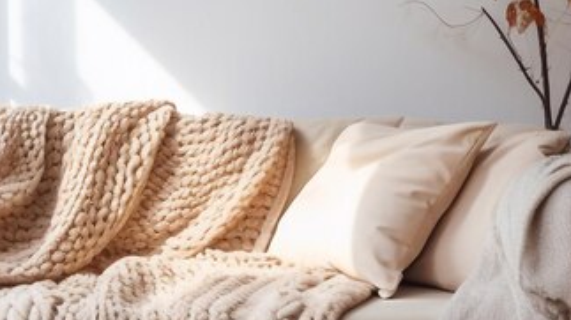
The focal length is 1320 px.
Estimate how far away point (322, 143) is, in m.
3.176
